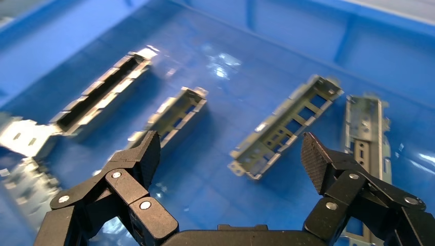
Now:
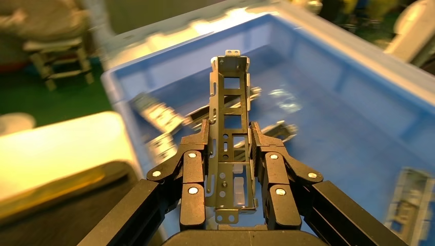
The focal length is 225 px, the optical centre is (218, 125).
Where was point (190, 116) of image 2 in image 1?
[58, 123]
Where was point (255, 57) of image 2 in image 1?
[141, 14]
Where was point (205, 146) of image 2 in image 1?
on the gripper
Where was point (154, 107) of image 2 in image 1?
[7, 126]
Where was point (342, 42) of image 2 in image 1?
out of view
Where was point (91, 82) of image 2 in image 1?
hidden
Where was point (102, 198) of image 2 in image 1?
out of view
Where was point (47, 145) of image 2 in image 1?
out of view
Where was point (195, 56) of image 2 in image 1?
[51, 33]
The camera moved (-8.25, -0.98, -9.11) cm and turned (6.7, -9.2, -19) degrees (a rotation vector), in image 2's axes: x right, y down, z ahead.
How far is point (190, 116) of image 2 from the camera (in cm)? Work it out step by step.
In image 1: (58, 123)
Lens distortion: small
Without the rotation = (58, 123) rotated by (-6.7, 9.2, 19) degrees = (112, 106)
Disparity in x = 112 - 190 = -78 px
Pixels from centre = 112 - 218 = -106 px
Depth = (focal length * move right - pixels from centre * move ahead) / disparity = (225 * (-8.25) - (-106) * (-9.11)) / (-78) = (-1856.25 - 965.66) / (-78) = -2821.91 / (-78) = 36.2 cm
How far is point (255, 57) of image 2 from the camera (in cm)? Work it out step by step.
In image 1: (141, 14)
Lens distortion: small
Without the rotation = (141, 14) rotated by (-6.7, 9.2, 19) degrees = (214, 36)
Disparity in x = 214 - 255 = -41 px
Pixels from centre = 214 - 218 = -4 px
Depth = (focal length * move right - pixels from centre * move ahead) / disparity = (225 * (-8.25) - (-4) * (-9.11)) / (-41) = (-1856.25 - 36.44) / (-41) = -1892.69 / (-41) = 46.2 cm
